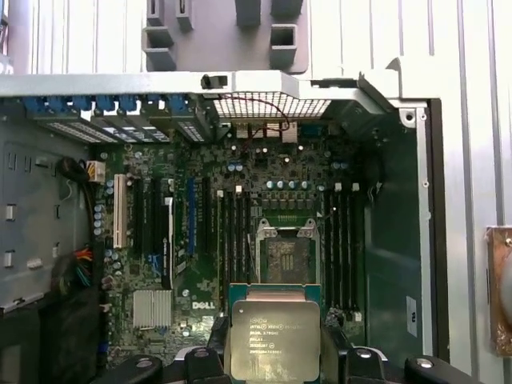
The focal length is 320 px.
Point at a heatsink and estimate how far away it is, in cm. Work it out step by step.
Location: (153, 307)
Endpoints: (152, 289), (152, 328)
Apparent span = 328 - 289 = 39 px
Physical span ≈ 4.4 cm
Distance from the camera = focal length × physical span / apparent span = 320 × 4.4 / 39 = 36.1 cm
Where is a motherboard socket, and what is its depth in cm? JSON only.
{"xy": [286, 258], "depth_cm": 37.4}
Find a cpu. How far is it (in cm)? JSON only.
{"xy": [274, 340], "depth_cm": 15.1}
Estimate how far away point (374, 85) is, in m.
0.236
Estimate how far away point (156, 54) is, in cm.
37.0
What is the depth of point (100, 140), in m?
0.364
